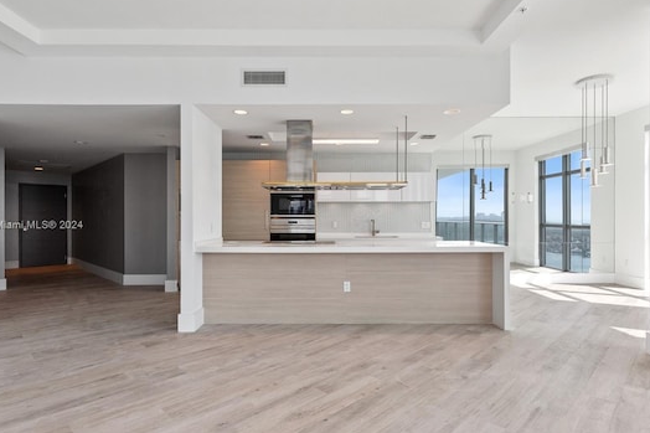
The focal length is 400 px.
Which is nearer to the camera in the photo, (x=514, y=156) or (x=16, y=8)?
(x=16, y=8)

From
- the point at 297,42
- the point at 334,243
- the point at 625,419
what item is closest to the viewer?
the point at 625,419

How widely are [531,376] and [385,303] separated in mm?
1821

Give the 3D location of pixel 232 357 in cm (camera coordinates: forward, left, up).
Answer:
(334, 77, -118)

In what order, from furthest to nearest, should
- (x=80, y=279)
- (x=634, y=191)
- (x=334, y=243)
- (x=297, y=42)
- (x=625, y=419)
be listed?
1. (x=80, y=279)
2. (x=634, y=191)
3. (x=334, y=243)
4. (x=297, y=42)
5. (x=625, y=419)

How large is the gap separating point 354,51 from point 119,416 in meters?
3.63

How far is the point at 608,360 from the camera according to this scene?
329cm

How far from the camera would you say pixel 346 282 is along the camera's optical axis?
456 centimetres

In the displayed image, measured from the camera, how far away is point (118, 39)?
3902 mm

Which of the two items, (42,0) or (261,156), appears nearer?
(42,0)

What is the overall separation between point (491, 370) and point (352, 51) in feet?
10.3

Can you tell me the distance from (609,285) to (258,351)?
6441mm

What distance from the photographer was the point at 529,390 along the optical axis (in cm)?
268

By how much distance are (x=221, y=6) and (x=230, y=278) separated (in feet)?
8.92

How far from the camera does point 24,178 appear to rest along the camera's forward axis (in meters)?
10.1

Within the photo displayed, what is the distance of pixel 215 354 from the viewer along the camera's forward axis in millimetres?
3439

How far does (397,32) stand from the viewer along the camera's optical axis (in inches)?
156

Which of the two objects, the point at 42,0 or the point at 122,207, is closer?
the point at 42,0

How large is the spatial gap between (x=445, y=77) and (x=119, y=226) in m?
6.51

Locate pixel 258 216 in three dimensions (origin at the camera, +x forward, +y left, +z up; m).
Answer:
(6.92, 1.14, 0.00)

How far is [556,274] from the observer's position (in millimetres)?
7349

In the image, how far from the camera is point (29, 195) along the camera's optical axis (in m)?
10.2

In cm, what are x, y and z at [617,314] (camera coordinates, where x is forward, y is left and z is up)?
(489, -353, -119)
